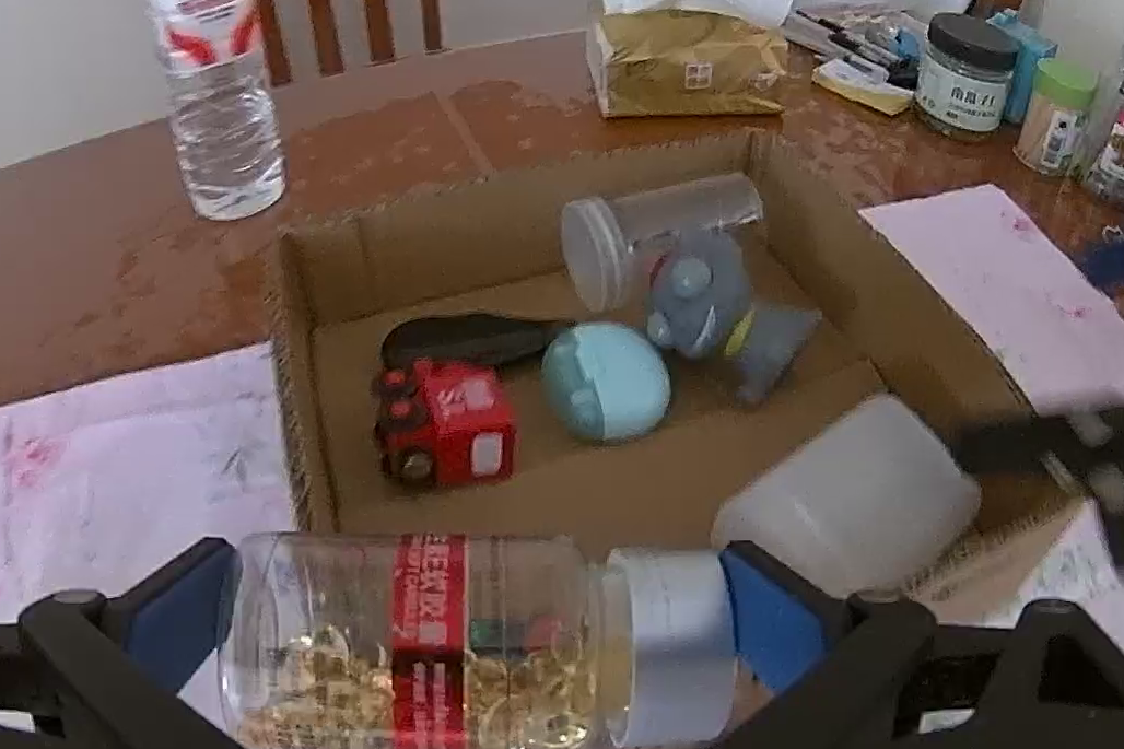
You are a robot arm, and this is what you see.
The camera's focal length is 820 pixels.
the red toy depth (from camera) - 0.292 metres.
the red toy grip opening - 0.051 metres.
